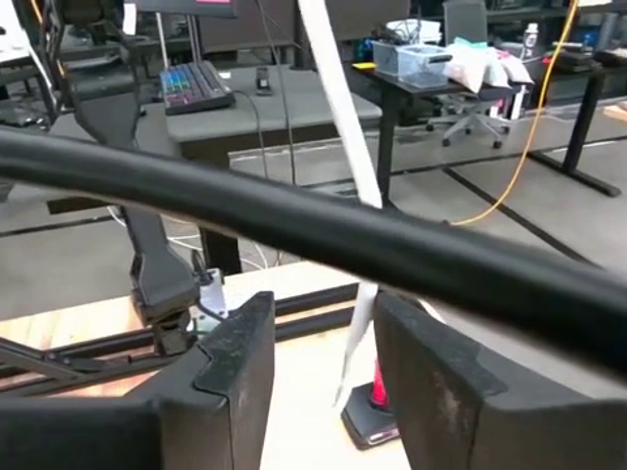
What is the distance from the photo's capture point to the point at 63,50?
15.87 inches

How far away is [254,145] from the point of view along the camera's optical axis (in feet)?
2.871

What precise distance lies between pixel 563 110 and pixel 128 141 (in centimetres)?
424.7

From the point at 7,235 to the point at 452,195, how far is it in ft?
8.989

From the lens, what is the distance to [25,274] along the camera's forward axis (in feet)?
6.704

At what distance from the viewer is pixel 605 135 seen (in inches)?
136.79

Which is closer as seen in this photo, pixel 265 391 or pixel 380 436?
pixel 265 391

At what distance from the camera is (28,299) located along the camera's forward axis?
73.90 inches

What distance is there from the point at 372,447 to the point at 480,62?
1.912 metres

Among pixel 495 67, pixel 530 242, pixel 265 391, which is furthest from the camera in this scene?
pixel 530 242

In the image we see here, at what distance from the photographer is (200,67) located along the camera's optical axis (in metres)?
1.210

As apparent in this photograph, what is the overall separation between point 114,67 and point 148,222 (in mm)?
178

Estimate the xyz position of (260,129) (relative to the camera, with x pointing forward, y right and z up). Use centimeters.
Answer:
(85.5, -10.9, 21.4)

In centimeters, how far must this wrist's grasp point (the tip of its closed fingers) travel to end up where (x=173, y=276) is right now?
46.1

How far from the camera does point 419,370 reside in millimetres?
78

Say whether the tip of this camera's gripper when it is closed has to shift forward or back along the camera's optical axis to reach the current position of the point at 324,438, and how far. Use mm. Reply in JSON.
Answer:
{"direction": "forward", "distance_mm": 394}

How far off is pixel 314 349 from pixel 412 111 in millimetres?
3535

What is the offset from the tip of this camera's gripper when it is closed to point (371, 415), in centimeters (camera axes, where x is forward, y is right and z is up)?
(38.8, 6.4, -19.3)

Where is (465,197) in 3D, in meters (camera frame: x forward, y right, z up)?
(2.718, 0.954, 0.235)

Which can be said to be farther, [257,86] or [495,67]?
[495,67]

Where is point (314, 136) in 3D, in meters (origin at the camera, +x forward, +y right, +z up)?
(0.906, 0.000, 0.211)

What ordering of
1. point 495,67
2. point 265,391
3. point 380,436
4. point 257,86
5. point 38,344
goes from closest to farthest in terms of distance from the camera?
1. point 265,391
2. point 380,436
3. point 38,344
4. point 257,86
5. point 495,67

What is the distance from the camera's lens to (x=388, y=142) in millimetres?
2501

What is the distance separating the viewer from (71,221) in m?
2.504

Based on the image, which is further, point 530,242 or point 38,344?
point 530,242

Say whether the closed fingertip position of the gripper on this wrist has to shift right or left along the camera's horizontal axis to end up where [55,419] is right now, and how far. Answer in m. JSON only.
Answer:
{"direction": "left", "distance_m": 0.025}

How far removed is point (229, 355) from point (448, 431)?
0.037m
